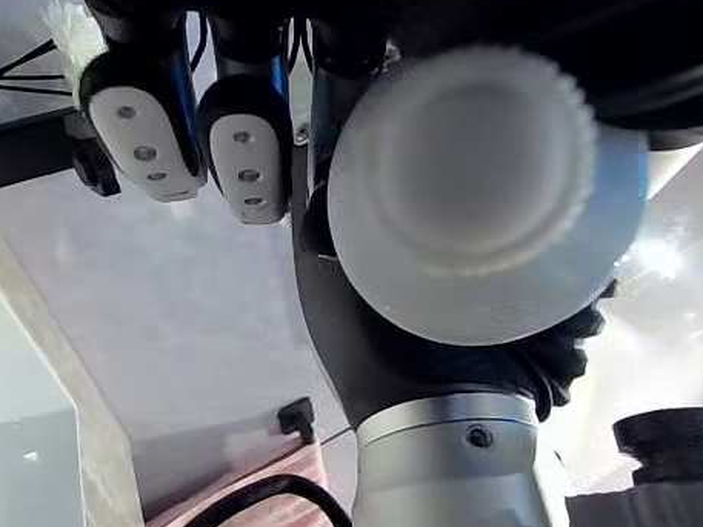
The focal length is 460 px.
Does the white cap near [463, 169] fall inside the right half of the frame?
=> yes
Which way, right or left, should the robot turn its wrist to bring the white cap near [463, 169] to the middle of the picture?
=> right
